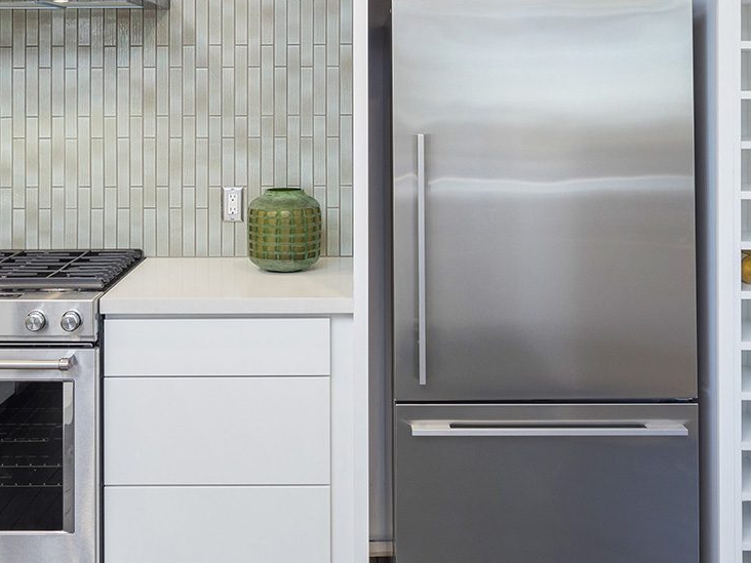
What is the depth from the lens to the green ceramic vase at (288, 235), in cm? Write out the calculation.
Opposite edges: (284, 187), (284, 272)
True size parallel to the image plane ≈ 23.9 cm
Size in pixels = 272 - 187 = 85 px
Focal length ≈ 1060 px
Distance = focal length * true size / size in pixels = 1060 * 23.9 / 85 = 298.0 cm
